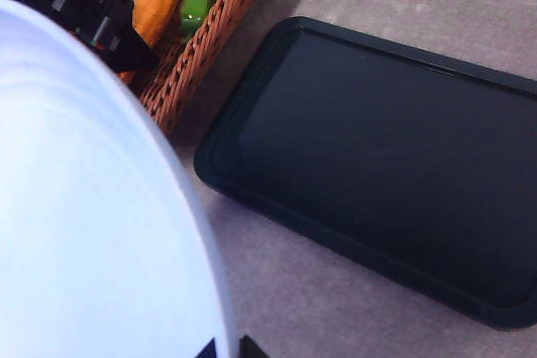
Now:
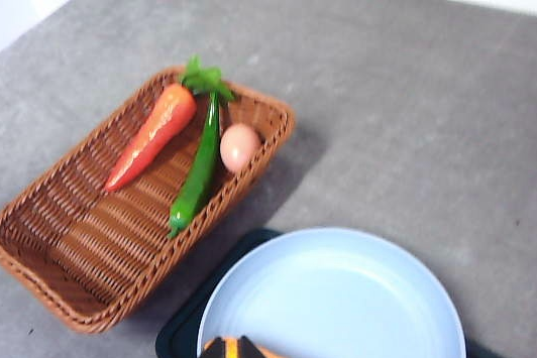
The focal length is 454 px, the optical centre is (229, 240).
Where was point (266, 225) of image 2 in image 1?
[294, 14]
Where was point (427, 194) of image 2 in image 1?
out of view
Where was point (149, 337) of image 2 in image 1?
[186, 162]
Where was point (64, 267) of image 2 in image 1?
hidden
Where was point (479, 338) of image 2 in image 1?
out of view
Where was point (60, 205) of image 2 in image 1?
hidden
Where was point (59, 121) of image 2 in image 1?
out of view
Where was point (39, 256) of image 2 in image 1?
hidden
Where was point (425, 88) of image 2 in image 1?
out of view
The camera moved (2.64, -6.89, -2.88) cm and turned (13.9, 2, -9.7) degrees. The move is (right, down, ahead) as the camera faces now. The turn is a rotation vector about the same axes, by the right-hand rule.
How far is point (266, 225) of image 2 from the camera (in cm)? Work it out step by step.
Same point in image 1: (294, 14)
Lens distortion: small
Without the rotation = (294, 14) rotated by (-13.9, -2, 9.7) degrees = (298, 150)
Disparity in y = 150 − 225 = -75 px
Pixels from centre = 150 − 240 = -90 px
Depth = (focal length × move down − pixels from centre × move ahead) / disparity = (454 × (-6.89) − (-90) × (-2.88)) / (-75) = (-3128.06 − 259.2) / (-75) = -3387.26 / (-75) = 45.2 cm
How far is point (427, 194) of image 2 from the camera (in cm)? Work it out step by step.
Same point in image 1: out of view, so can't triangulate
Estimated depth ≈ 44.3 cm
